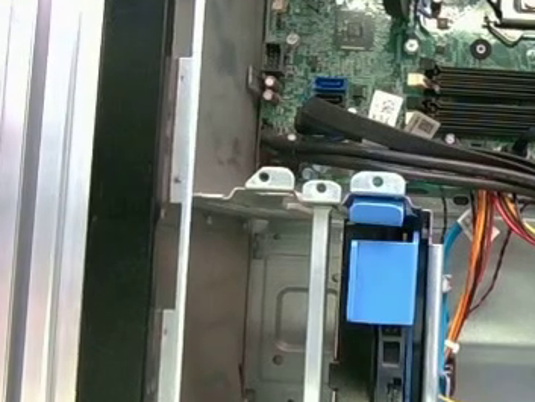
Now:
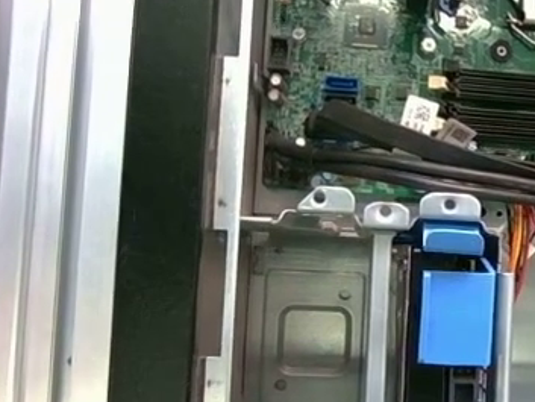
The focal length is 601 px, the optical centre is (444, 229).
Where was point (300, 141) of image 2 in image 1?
[292, 136]
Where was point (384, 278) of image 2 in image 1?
[321, 247]
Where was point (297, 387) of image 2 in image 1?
[293, 362]
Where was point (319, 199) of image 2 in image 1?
[263, 178]
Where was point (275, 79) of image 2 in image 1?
[268, 80]
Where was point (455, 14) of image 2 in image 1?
[436, 16]
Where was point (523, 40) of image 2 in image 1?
[501, 37]
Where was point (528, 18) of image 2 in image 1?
[505, 17]
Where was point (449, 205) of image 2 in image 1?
[377, 182]
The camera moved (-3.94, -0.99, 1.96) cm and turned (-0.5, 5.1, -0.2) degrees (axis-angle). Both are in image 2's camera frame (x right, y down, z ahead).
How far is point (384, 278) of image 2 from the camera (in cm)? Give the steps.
Same point in image 1: (321, 247)
Lens distortion: small
With the camera's turn undone = (321, 247) rotated by (0.5, -5.1, 0.2) degrees = (264, 242)
Shift in x = 264 − 384 = -120 px
Pixels from centre = 264 − 444 = -180 px
Depth = (focal length × move right − pixels from centre × move ahead) / shift = (601 × (-3.94) − (-180) × 1.96) / (-120) = (-2367.94 − (-352.8)) / (-120) = -2015.14 / (-120) = 16.8 cm
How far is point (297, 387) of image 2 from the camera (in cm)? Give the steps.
Same point in image 1: (293, 362)
Lens distortion: small
With the camera's turn undone = (293, 362) rotated by (0.5, -5.1, 0.2) degrees = (235, 359)
Shift in x = 235 − 297 = -62 px
Pixels from centre = 235 − 444 = -209 px
Depth = (focal length × move right − pixels from centre × move ahead) / shift = (601 × (-3.94) − (-209) × 1.96) / (-62) = (-2367.94 − (-409.64)) / (-62) = -1958.3 / (-62) = 31.6 cm
